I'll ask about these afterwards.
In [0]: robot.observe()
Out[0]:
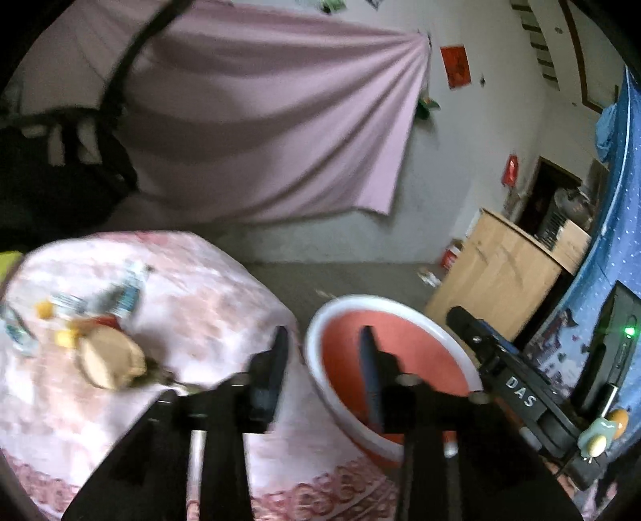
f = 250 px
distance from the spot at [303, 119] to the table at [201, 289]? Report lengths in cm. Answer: around 92.4 centimeters
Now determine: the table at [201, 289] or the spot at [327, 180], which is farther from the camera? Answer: the spot at [327, 180]
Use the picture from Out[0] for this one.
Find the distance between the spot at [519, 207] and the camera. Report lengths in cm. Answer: around 293.5 centimeters
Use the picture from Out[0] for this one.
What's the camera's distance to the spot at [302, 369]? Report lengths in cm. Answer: around 22.8 centimeters
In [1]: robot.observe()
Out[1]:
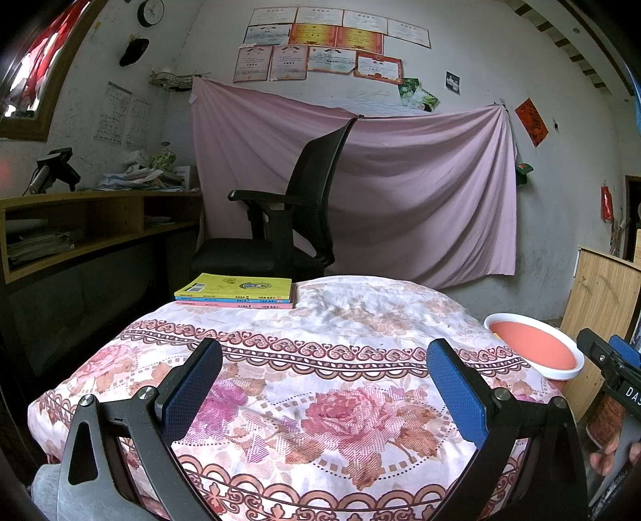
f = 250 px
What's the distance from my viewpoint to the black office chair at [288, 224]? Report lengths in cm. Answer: around 62.3 centimeters
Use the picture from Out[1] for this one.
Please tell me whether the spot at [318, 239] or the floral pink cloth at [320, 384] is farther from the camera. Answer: the spot at [318, 239]
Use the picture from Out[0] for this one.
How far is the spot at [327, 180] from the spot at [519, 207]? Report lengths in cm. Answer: around 370.8 centimeters
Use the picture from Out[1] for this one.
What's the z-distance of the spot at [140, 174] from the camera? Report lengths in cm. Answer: around 79.3 centimeters
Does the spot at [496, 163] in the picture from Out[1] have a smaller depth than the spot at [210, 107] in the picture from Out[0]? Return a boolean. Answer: false
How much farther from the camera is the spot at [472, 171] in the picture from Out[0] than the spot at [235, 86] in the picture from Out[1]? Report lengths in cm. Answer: 82.4 centimeters
